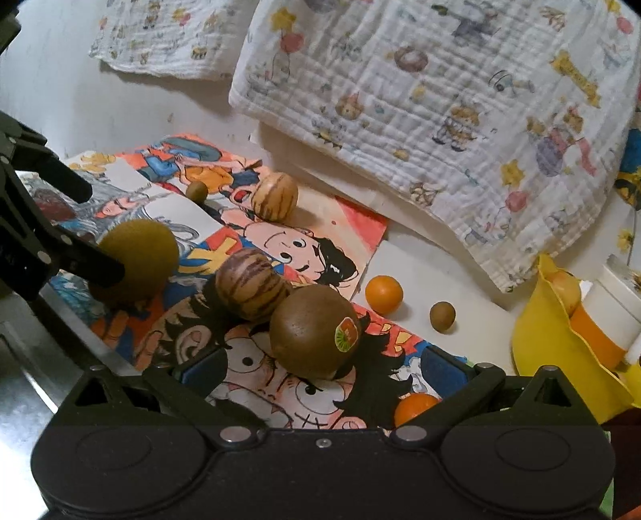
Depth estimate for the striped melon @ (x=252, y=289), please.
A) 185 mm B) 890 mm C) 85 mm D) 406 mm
A)
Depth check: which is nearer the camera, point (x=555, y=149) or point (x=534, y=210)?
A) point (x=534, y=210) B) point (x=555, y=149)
B)
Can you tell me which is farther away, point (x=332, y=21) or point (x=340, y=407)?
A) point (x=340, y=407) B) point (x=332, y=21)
B)
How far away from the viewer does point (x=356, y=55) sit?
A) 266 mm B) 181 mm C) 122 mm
A)
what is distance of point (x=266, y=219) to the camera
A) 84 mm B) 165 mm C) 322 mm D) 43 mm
C)
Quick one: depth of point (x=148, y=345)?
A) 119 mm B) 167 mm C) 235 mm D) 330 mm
B)
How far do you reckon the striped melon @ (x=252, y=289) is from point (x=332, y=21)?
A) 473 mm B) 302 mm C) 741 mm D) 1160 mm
B)
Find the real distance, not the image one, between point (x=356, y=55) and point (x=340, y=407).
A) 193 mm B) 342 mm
B)
